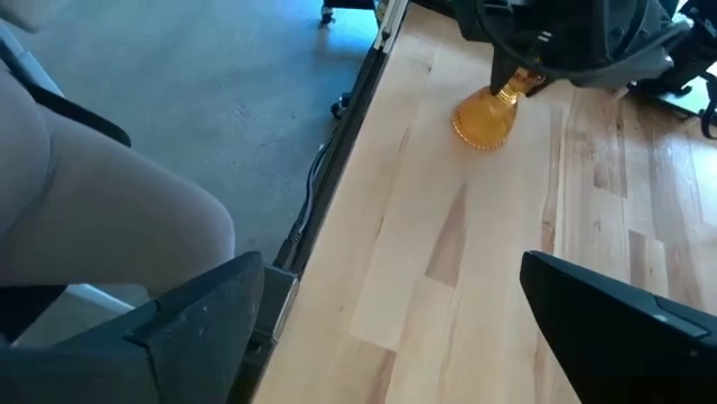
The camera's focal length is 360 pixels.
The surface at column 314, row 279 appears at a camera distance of 0.306 m.
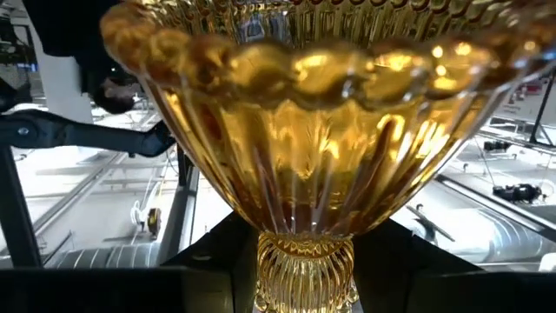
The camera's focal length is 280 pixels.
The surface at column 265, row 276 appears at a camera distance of 0.083 m.
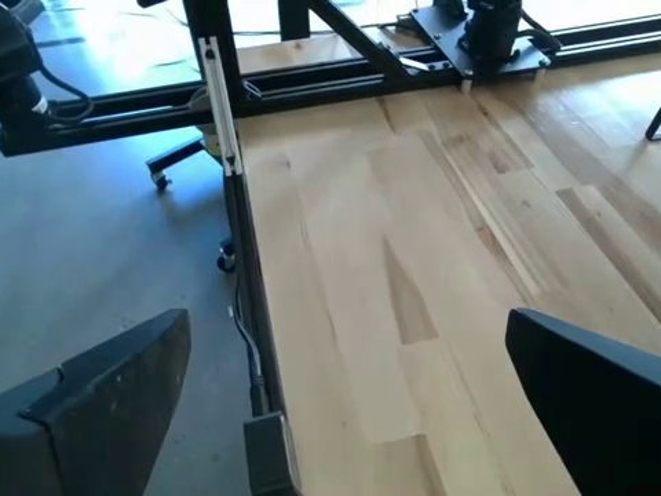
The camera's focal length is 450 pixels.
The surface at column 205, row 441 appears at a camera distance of 1.137 m.
